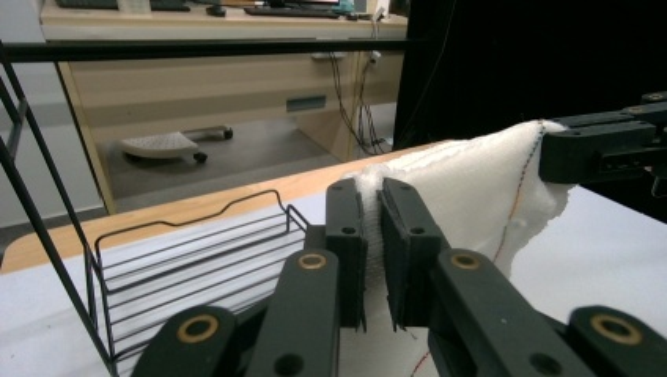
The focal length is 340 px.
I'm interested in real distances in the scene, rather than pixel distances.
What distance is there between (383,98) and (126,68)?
118.2cm

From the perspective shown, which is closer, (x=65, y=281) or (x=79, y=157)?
(x=65, y=281)

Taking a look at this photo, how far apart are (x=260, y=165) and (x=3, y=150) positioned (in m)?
1.698

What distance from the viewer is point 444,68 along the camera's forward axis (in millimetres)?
1485

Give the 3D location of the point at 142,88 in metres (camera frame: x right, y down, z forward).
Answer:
(-0.698, -0.365, 1.235)

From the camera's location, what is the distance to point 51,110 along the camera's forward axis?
3.580 ft

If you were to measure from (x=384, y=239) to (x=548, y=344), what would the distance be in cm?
5.1

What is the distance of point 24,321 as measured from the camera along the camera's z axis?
29.6 centimetres

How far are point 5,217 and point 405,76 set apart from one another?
1628 millimetres

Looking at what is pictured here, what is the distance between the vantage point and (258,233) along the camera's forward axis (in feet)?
1.392

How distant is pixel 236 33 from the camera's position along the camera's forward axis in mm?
1292

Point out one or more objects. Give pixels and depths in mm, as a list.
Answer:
- cloth (474, 189): 128 mm

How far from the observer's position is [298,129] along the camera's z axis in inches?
89.83

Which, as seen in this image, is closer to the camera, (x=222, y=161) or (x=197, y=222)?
(x=197, y=222)

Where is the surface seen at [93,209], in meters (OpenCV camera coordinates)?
(-0.923, 0.080, 1.301)

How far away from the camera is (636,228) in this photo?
0.496m

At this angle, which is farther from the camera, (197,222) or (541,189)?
(197,222)

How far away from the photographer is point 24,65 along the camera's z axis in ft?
3.304
